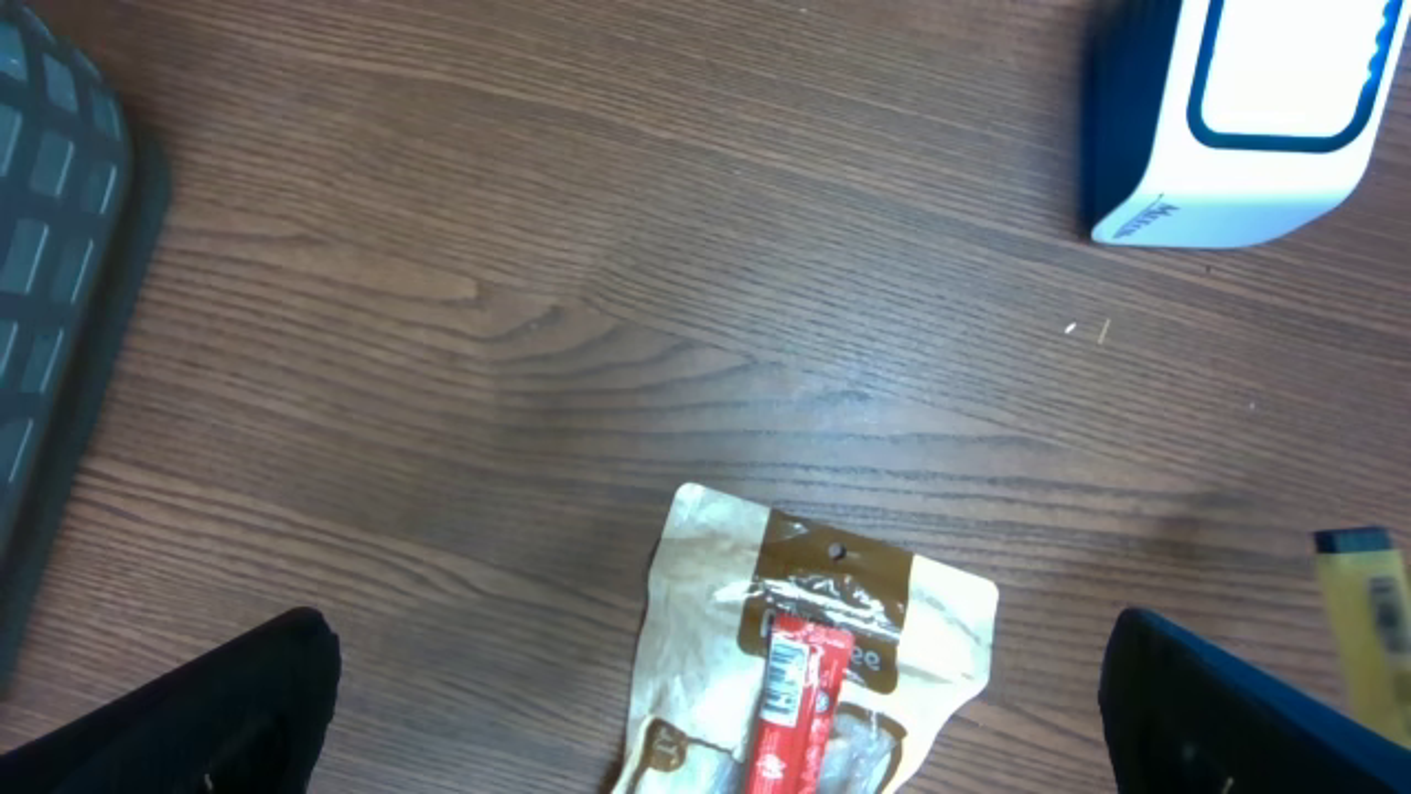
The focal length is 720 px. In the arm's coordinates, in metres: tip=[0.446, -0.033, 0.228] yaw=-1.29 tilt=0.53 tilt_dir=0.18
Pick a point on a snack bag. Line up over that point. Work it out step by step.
Snack bag: pixel (766, 581)
Going straight down, the gripper lands at: (678, 509)
Gap right in the image ≈ 0.038 m
Gap up in the image ≈ -0.030 m
Image right, in the arm's axes = (cos(yaw), sin(yaw)) = (cos(-1.29), sin(-1.29)) = (0.277, -0.961)
Image up, in the arm's axes = (-sin(yaw), cos(yaw)) = (0.961, 0.277)
Move = gap right × image right + gap up × image up = 0.038 × (0.277, -0.961) + (-0.030) × (0.961, 0.277) = (-0.018, -0.045) m
Target = tip + move = (0.446, -0.033) + (-0.018, -0.045) = (0.428, -0.078) m
Length of the move = √((-0.018)² + (-0.045)²) = 0.048 m
Already lined up (within 0.02 m)? 0.048 ≥ 0.02, so no
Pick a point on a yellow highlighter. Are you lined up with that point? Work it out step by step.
Yellow highlighter: pixel (1359, 561)
Going straight down, the gripper lands at: (678, 509)
Gap right in the image ≈ 0.245 m
Gap up in the image ≈ -0.011 m
Image right, in the arm's axes = (cos(yaw), sin(yaw)) = (cos(-1.29), sin(-1.29)) = (0.277, -0.961)
Image up, in the arm's axes = (-sin(yaw), cos(yaw)) = (0.961, 0.277)
Move = gap right × image right + gap up × image up = 0.245 × (0.277, -0.961) + (-0.011) × (0.961, 0.277) = (0.057, -0.238) m
Target = tip + move = (0.446, -0.033) + (0.057, -0.238) = (0.503, -0.271) m
Length of the move = √(0.057² + (-0.238)²) = 0.245 m
Lined up (within 0.02 m)? 0.245 ≥ 0.02, so no
